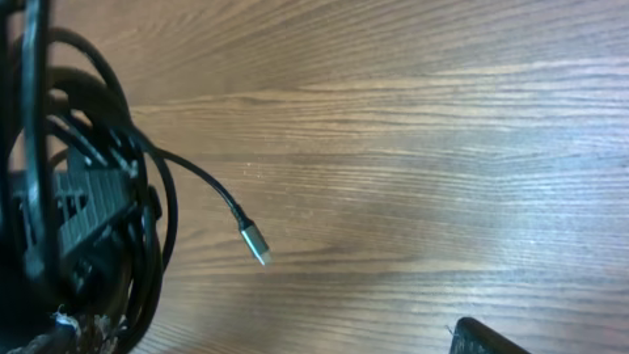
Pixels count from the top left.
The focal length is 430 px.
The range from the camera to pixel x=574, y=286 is thirty-two centimetres.
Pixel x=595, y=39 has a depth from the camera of thirty-three centimetres.
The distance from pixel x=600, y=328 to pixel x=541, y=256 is six centimetres.
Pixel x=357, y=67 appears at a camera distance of forty-three centimetres.
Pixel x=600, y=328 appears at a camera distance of thirty-one centimetres.
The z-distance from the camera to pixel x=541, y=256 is thirty-three centimetres.
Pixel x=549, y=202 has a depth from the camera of thirty-three centimetres.
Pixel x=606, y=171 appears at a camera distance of thirty-two centimetres.
